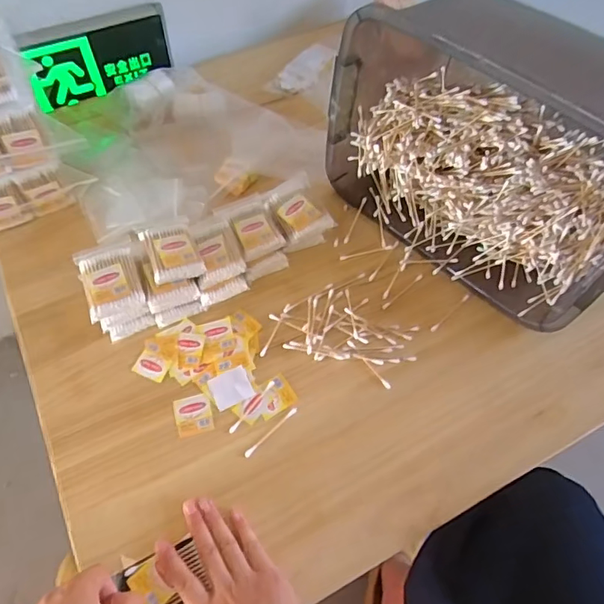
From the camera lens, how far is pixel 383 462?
520mm

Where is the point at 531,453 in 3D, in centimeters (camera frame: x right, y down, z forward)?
(24.3, 16.0, 52.5)

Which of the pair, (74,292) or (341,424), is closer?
(341,424)

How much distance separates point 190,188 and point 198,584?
47.5 cm

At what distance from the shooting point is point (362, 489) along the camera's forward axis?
50.5 centimetres

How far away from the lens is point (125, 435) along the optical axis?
1.745ft

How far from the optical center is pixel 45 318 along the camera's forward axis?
1.963ft

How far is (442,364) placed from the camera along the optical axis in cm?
57.0

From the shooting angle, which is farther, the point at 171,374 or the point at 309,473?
the point at 171,374

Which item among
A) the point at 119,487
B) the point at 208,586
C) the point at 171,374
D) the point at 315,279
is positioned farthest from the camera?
the point at 315,279

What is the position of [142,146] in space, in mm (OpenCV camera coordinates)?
(-229, -223, 713)

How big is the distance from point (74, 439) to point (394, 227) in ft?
1.494

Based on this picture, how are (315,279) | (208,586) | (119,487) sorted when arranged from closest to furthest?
(208,586)
(119,487)
(315,279)

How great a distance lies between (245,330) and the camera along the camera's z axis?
1.925ft

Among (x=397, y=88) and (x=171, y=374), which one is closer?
(x=171, y=374)

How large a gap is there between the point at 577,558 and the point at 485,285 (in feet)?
0.994

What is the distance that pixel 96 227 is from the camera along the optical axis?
0.658 meters

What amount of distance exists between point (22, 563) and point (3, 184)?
0.731 metres

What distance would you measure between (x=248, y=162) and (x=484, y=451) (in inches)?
19.13

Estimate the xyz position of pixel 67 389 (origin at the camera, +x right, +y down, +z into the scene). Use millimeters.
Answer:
(-261, 98, 554)

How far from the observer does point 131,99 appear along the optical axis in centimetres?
74.1

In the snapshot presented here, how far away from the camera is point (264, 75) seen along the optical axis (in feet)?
2.755

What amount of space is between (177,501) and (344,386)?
0.693 feet
